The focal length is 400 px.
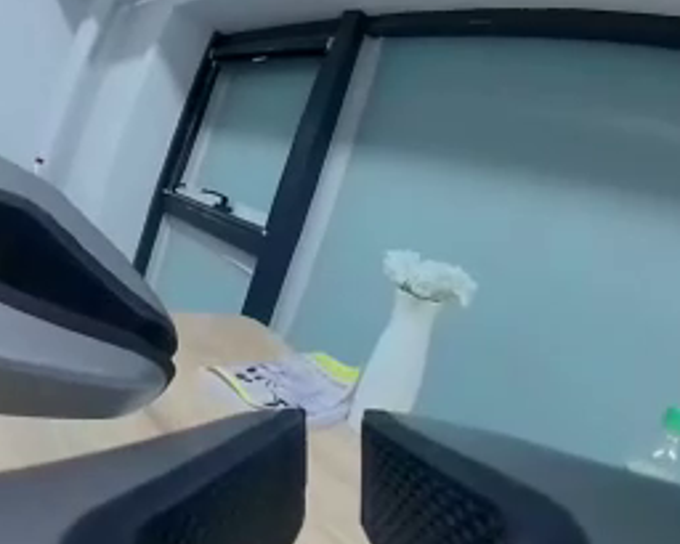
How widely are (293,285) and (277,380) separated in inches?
28.95

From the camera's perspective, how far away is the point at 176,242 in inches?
72.36

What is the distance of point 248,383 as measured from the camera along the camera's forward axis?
61.4cm

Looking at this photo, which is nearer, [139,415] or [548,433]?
[139,415]

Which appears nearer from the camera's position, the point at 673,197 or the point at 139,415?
the point at 139,415

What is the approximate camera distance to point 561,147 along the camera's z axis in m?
0.91

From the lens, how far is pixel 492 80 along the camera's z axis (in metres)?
1.02

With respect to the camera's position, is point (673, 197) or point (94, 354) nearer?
point (94, 354)

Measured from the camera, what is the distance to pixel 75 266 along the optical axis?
0.13 metres

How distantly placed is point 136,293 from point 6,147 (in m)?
2.69

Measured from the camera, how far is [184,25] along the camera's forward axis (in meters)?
1.64

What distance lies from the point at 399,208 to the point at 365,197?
0.13 m

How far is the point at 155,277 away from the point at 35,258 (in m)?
1.97

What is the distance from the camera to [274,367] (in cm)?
69.6

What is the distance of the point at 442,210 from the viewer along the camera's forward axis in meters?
1.09

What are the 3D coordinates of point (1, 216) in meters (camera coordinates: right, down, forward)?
(-0.125, -0.017, 0.121)

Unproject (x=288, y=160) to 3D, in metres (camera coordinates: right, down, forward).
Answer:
(-0.181, -0.384, 1.333)

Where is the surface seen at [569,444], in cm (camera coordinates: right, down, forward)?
(53.4, 41.9, 84.6)

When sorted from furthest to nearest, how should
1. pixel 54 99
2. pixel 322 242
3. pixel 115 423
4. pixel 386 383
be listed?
pixel 54 99 → pixel 322 242 → pixel 386 383 → pixel 115 423

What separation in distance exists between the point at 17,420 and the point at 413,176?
1.08 m

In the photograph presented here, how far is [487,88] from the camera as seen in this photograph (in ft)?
3.39

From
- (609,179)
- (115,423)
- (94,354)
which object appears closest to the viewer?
(94,354)

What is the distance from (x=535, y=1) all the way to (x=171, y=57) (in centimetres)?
160.4
